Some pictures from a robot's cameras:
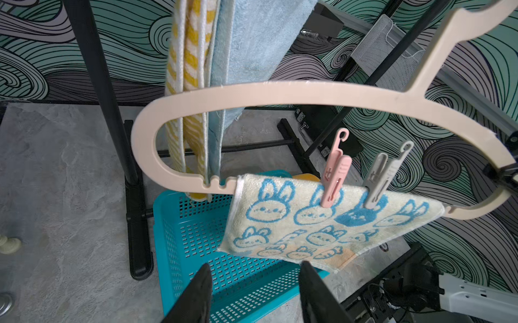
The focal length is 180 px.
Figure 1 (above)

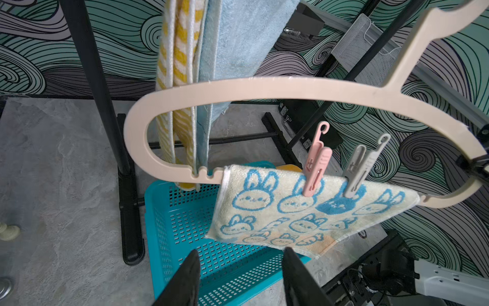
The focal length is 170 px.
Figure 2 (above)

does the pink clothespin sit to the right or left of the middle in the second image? Right.
